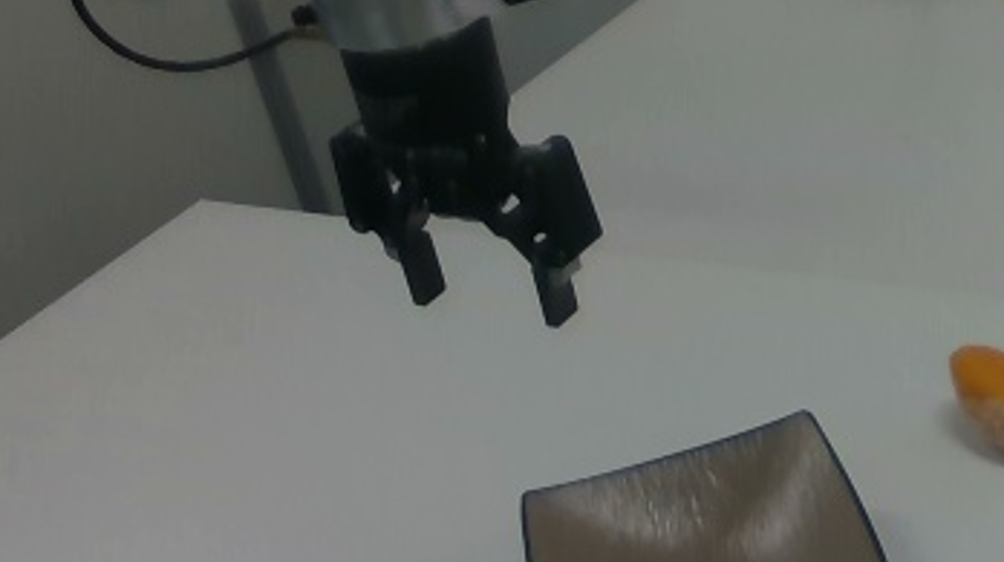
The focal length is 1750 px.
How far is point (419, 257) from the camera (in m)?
0.959
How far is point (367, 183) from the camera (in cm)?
93.8
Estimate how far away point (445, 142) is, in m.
0.860
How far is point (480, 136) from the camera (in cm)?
87.1
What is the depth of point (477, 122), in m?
0.864
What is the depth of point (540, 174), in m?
0.861
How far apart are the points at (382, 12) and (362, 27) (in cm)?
1.3
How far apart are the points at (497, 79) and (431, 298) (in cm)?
15.4
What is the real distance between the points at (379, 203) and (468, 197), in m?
0.096
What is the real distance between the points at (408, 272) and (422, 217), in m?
0.031
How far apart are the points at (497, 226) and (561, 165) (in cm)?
4.8
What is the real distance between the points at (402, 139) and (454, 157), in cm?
3.4
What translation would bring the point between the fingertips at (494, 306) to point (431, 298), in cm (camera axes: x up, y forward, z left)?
0.5, 1.9, 3.8
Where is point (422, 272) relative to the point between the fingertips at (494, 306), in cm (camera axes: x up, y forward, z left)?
1.9, 1.0, 4.1
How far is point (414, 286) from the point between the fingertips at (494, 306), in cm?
4.7
